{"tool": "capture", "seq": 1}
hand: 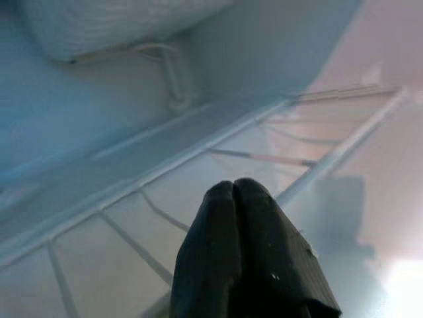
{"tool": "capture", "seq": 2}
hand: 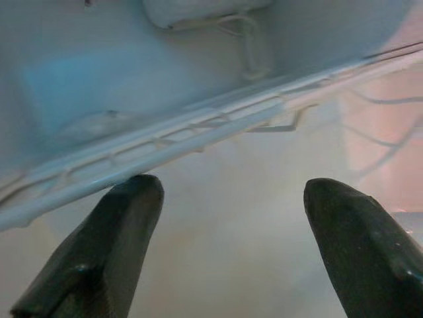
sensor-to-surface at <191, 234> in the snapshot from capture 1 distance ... 0.072 metres.
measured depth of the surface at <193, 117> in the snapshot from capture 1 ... 0.324 metres.
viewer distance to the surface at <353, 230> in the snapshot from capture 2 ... 0.069 metres.
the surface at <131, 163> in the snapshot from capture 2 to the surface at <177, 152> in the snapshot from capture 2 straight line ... 0.017 metres.
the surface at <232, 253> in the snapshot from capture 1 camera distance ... 0.063 metres.
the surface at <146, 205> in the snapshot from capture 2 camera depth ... 0.083 metres.
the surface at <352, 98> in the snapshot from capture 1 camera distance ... 0.223 metres.
